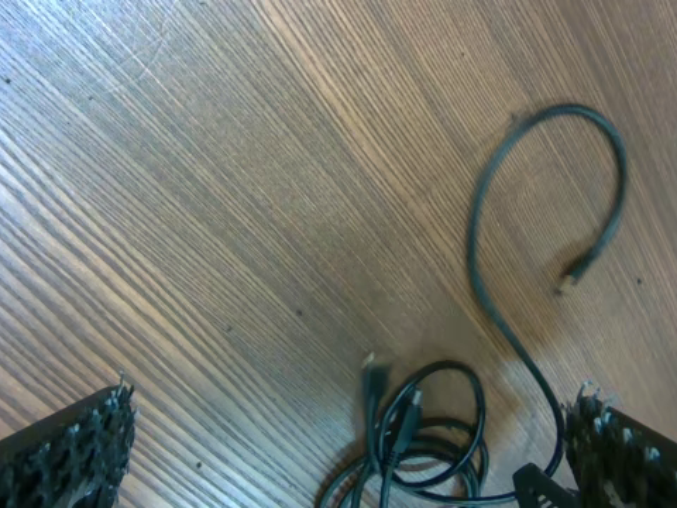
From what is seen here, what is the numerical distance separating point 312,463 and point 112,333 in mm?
149

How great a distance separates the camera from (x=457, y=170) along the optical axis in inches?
10.49

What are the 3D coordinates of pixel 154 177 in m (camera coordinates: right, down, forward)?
(-0.090, -0.038, 0.227)

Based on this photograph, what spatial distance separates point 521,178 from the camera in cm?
27.9

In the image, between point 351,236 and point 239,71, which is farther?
point 351,236

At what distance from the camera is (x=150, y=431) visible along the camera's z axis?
26.3cm

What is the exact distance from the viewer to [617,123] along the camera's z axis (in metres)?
0.286

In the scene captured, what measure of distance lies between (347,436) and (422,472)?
69 millimetres

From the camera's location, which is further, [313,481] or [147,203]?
[313,481]

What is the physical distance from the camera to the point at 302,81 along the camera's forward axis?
232 mm

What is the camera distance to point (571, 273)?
1.013 feet

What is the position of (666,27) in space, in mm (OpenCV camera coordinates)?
(206, -142, 276)

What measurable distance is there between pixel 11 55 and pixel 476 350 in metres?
0.297

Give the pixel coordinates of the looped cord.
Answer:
(473, 242)

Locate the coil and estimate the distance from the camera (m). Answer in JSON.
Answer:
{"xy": [433, 429], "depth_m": 0.315}

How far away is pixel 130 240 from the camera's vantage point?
0.763 ft

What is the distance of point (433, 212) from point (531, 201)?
0.068 meters

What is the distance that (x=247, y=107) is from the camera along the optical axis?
9.02 inches

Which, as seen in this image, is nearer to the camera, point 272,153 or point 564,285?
point 272,153
